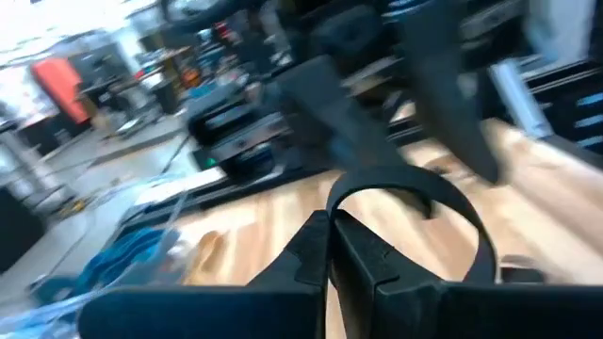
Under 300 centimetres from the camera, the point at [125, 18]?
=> No.
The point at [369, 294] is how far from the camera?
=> 6.3 centimetres.
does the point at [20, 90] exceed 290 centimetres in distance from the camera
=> Yes.
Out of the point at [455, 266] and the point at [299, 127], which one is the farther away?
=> The point at [455, 266].
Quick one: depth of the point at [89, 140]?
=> 476.1 centimetres.
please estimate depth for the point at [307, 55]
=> 15.1 centimetres.
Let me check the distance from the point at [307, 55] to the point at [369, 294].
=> 12.2 centimetres.
